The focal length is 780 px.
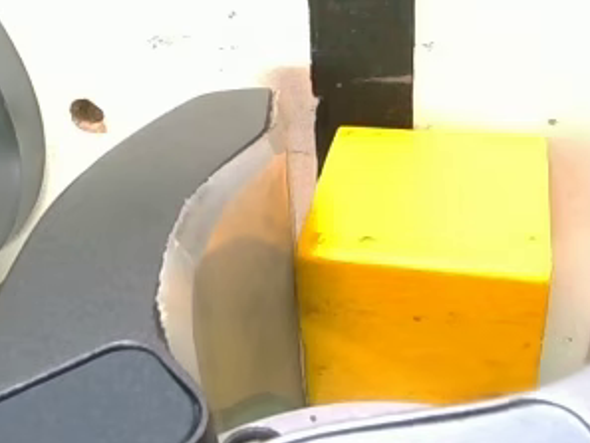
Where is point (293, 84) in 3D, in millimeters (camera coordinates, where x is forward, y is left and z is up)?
(154, 0, 28)

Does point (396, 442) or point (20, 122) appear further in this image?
point (20, 122)

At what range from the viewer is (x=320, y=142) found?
161 mm

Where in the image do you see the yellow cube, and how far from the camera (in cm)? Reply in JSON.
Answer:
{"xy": [430, 265], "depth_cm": 11.7}

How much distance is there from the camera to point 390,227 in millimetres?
125

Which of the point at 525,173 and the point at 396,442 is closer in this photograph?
the point at 396,442

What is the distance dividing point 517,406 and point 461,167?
0.08 meters

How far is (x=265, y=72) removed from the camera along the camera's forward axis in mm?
154

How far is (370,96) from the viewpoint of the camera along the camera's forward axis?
15.1 cm

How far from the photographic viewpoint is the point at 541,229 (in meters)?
0.12

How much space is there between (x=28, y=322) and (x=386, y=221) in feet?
0.21

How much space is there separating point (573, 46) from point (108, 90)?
9.4cm

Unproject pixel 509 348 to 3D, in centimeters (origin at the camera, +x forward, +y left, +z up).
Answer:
(12.2, -3.3, -1.9)

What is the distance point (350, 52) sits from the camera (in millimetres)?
147

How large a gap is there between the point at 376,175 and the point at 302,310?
0.090 feet

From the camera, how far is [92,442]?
0.07 meters

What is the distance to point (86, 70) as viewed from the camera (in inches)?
6.45

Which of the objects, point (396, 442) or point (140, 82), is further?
point (140, 82)
